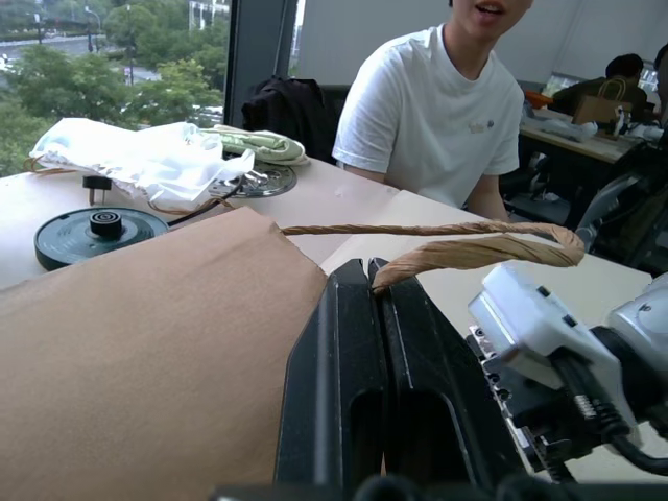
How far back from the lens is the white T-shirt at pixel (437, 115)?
Approximately 85.0 cm

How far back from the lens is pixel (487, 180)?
Approximately 94.1 cm

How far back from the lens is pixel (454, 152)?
Approximately 88.1 cm

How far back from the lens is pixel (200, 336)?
Approximately 10.2 cm

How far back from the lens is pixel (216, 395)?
Approximately 8.8 cm

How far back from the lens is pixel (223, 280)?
Approximately 11.7 cm

